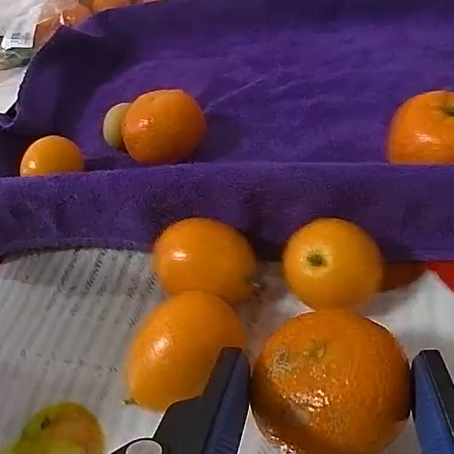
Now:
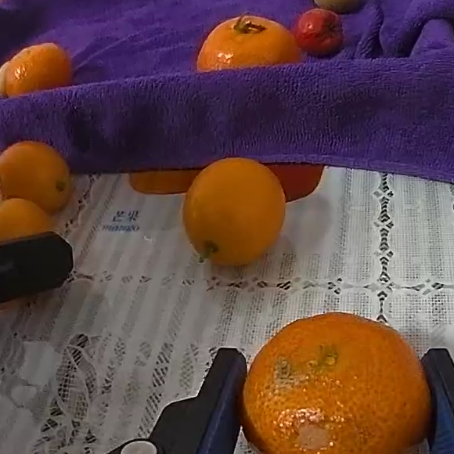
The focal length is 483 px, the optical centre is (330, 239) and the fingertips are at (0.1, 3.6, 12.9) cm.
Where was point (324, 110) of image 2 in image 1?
out of view
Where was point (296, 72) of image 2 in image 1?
out of view
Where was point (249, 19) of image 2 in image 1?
[453, 98]
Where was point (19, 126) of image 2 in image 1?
[174, 202]
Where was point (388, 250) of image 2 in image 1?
out of view
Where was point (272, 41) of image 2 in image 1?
out of view
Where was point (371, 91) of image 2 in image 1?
out of view
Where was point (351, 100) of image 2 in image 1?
out of view
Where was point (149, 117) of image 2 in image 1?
[352, 206]
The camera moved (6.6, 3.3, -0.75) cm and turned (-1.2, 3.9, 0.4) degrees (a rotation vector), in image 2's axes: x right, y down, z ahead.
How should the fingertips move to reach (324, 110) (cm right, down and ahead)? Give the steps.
Same point in image 1: out of view, so can't triangulate
Estimated depth ≈ 16.5 cm
Right of the camera = (x - centre x) · depth / focal length = (324 - 330) · 16.5 / 483 = -0.2 cm
Down from the camera = (y - centre y) · depth / focal length = (110 - 239) · 16.5 / 483 = -4.4 cm
From the fingertips = (right, down, depth) - fingertips = (-0.2, -4.4, 16.5) - (0.1, 3.6, 12.9) = (-0.3, -8.0, 3.6) cm
Between the fingers? no
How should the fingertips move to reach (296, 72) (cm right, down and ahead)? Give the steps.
Same point in image 1: out of view, so can't triangulate
Estimated depth ≈ 15.9 cm
Right of the camera ≈ -1.2 cm
Down from the camera ≈ -5.8 cm
From the fingertips = (right, down, depth) - fingertips = (-1.2, -5.8, 15.9) - (0.1, 3.6, 12.9) = (-1.3, -9.4, 3.0) cm
Between the fingers? no
